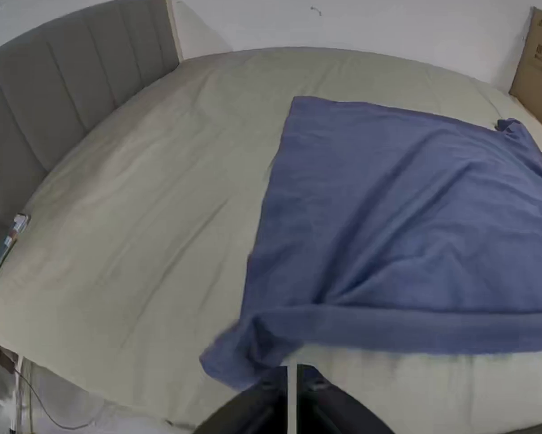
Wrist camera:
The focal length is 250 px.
Going by depth from the camera, is the surface at (383, 251) the nearer one relative to the surface at (274, 208)? (yes/no) -> yes
What is the distance between the camera and the surface at (385, 73) (m)? Round it. -> approximately 0.63 meters
Of the two, the surface at (420, 117) and the surface at (286, 164), which is closest to the camera? -> the surface at (286, 164)
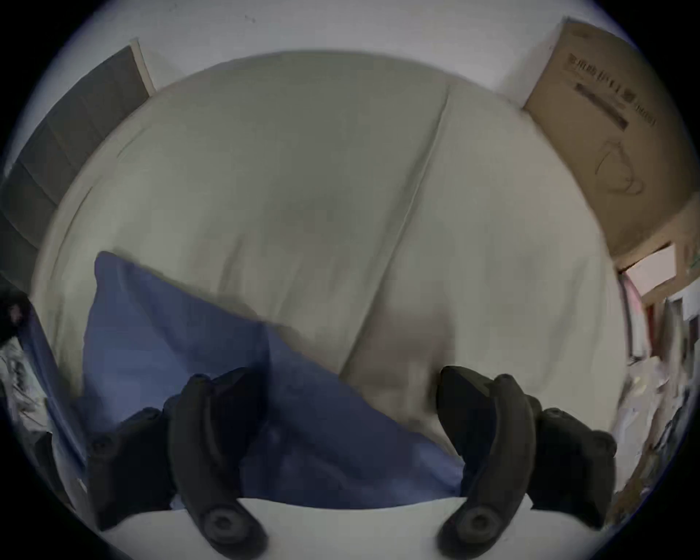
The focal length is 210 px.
Going by depth from the camera, is the surface at (281, 300) the nearer one relative to the surface at (299, 112)? (yes/no) -> yes
What is the distance between the camera and the surface at (287, 141) (m)? Round it. -> approximately 0.12 meters
Of the two, the surface at (421, 198) and the surface at (357, 321), which is closest to the camera? -> the surface at (357, 321)
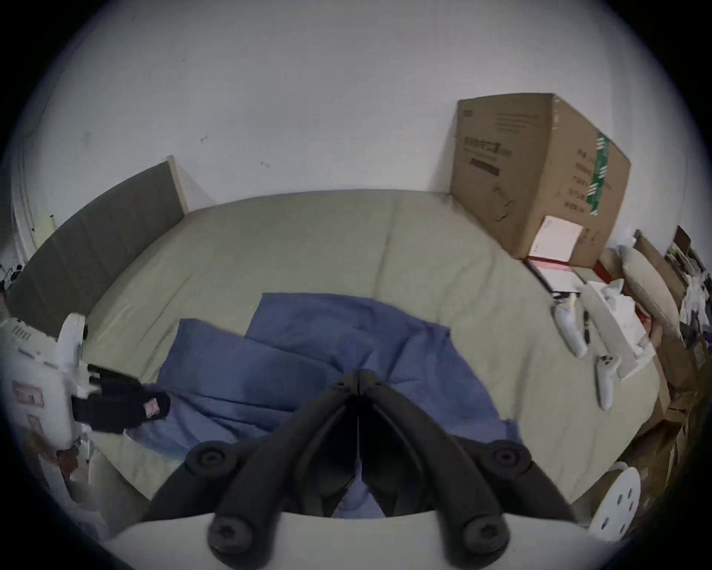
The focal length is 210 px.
Going by depth from the camera, is the surface at (239, 123) the nearer one relative to the surface at (381, 369)? (yes/no) -> no
What is the distance between the camera and the surface at (373, 143) (m)? Round it. -> approximately 0.82 meters
Of the two, the surface at (292, 247) and the surface at (390, 371), which is closest to the camera? -> the surface at (390, 371)
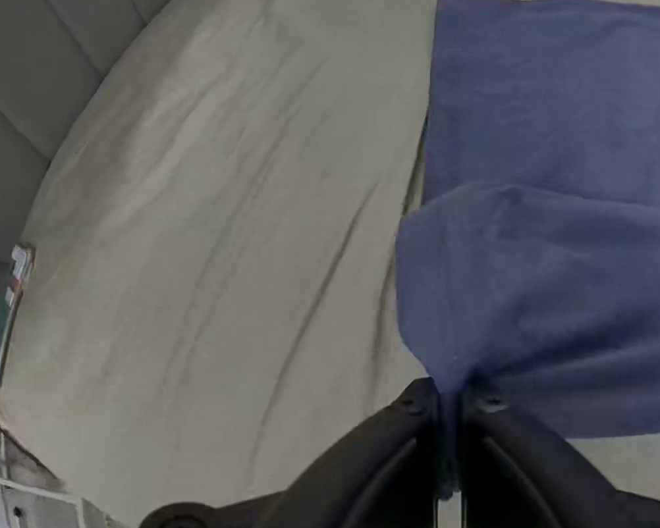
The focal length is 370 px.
Going by depth from the camera, is the surface at (406, 127) the nearer one relative to the surface at (323, 382)? (yes/no) -> no
What is the distance between the camera and the surface at (346, 25) (m)? Round it. -> approximately 0.32 meters
